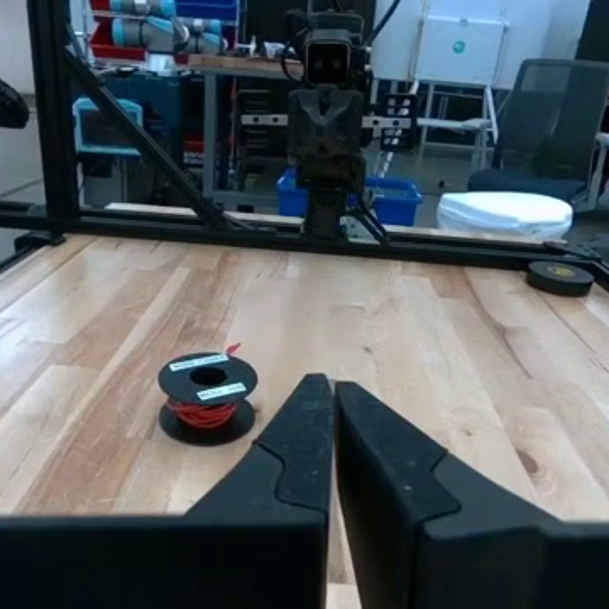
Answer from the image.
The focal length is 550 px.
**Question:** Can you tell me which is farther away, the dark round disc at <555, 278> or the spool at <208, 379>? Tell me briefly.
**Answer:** The dark round disc is more distant.

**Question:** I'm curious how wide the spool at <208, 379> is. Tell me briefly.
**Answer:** 5cm or so.

